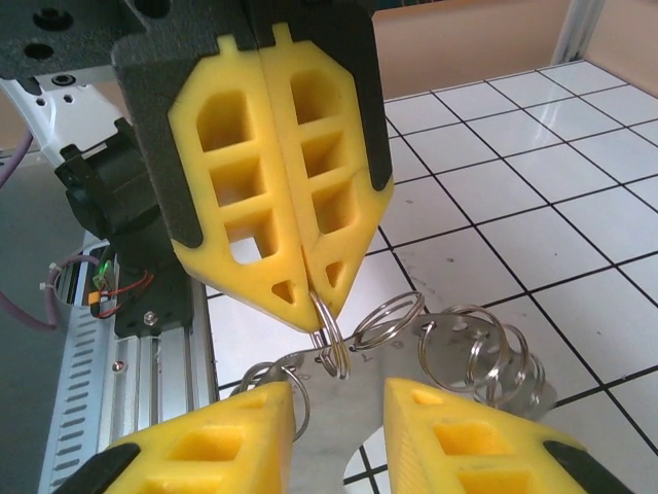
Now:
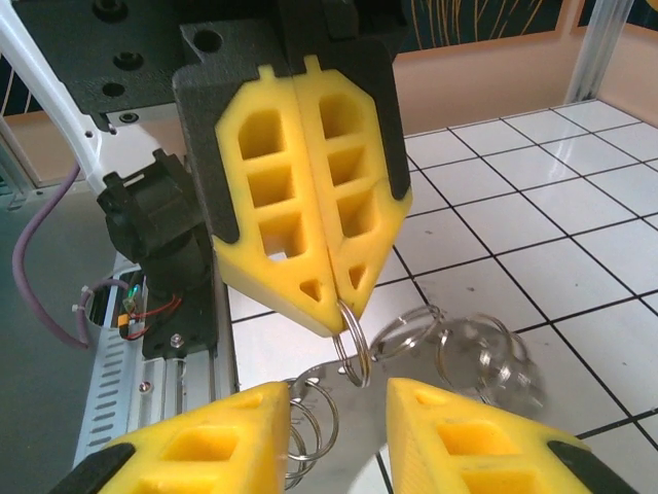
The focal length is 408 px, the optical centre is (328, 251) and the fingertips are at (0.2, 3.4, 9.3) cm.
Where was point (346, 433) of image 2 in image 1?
[331, 418]
